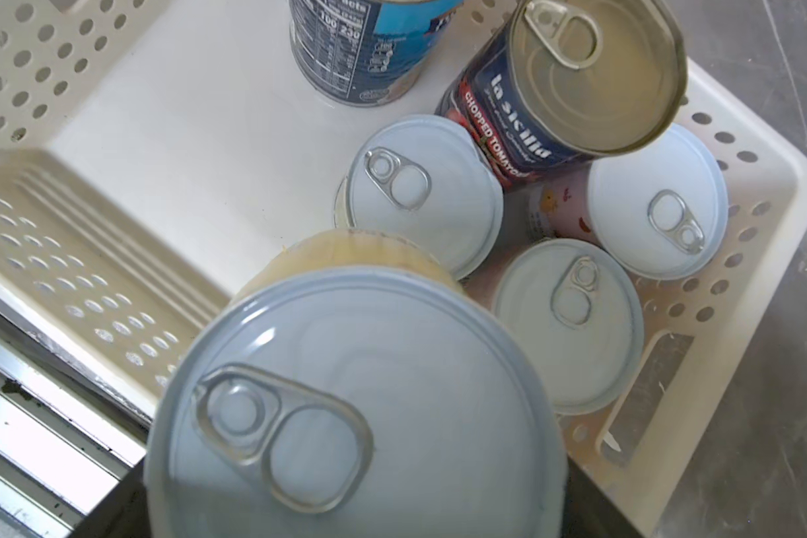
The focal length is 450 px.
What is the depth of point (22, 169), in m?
0.236
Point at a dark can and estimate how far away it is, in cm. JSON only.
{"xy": [570, 92], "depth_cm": 17.1}
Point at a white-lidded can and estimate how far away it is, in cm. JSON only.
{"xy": [421, 188], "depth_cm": 20.8}
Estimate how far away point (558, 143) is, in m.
0.172
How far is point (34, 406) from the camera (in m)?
0.230
